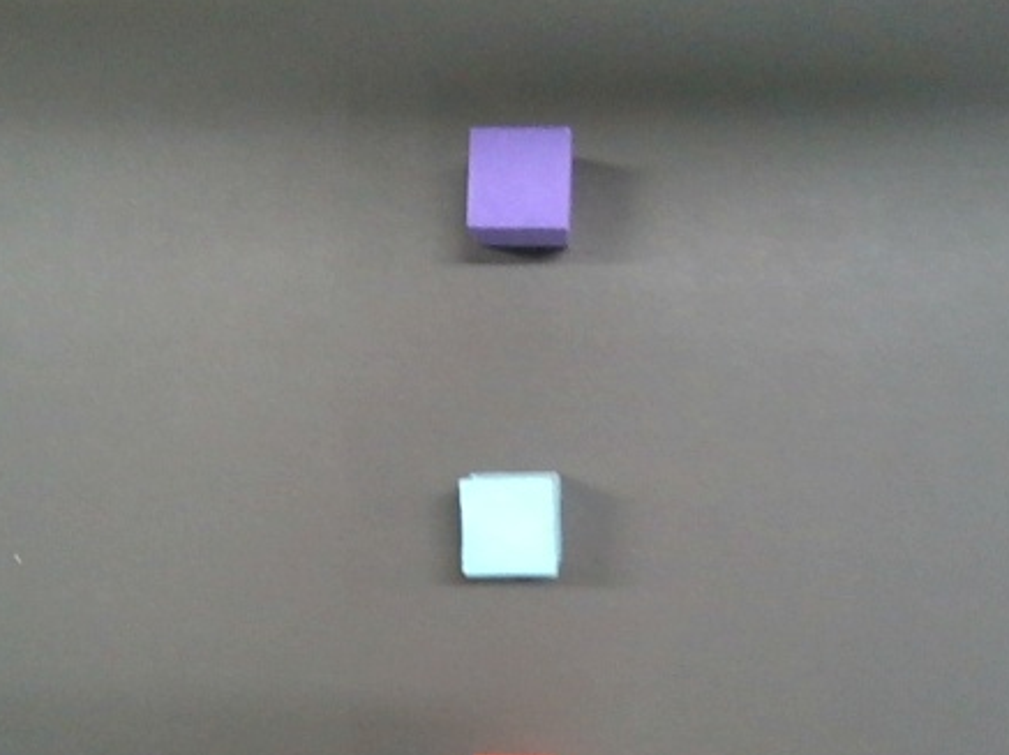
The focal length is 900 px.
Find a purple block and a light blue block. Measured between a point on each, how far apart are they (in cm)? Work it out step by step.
Purple block: at (518, 165), depth: about 54.1 cm
Light blue block: at (506, 506), depth: about 56.7 cm
Gap across the image: about 20.8 cm
Depth gap = 56.7 - 54.1 = 2.6 cm
Straight-line distance = sqrt(gap across the image^2 + depth gap^2) = sqrt(20.8^2 + 2.6^2) = 21.0 cm
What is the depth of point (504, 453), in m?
0.612
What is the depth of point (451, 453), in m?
0.617
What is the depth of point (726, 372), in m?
0.589
